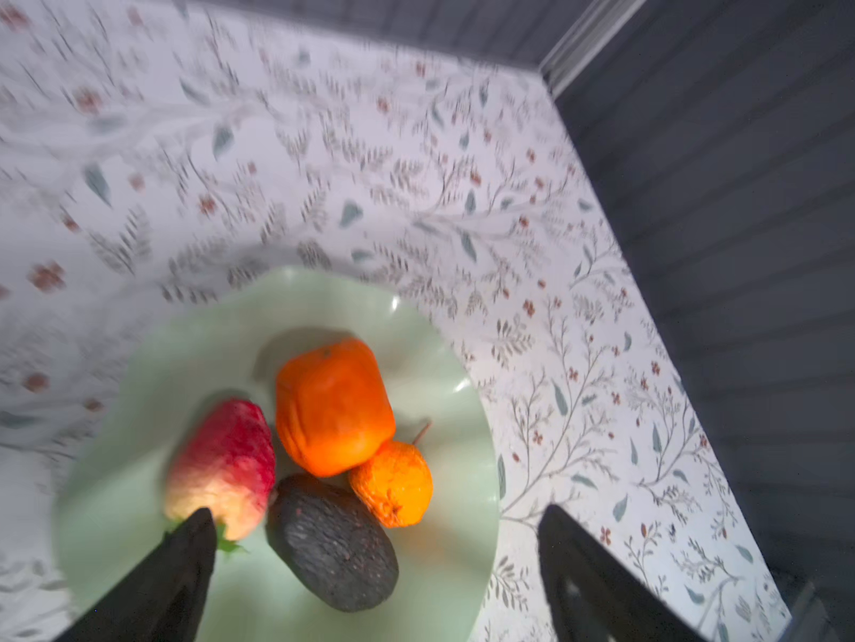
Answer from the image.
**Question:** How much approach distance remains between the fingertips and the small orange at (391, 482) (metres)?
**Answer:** 0.090 m

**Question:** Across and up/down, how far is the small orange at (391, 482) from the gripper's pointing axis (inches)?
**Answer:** 0.4 in to the right, then 3.5 in down

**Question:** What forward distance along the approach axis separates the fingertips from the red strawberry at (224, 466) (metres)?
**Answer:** 0.070 m

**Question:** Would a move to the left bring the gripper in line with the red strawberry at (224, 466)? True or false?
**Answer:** true

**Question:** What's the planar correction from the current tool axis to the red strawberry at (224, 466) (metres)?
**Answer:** 0.074 m to the left, then 0.054 m down

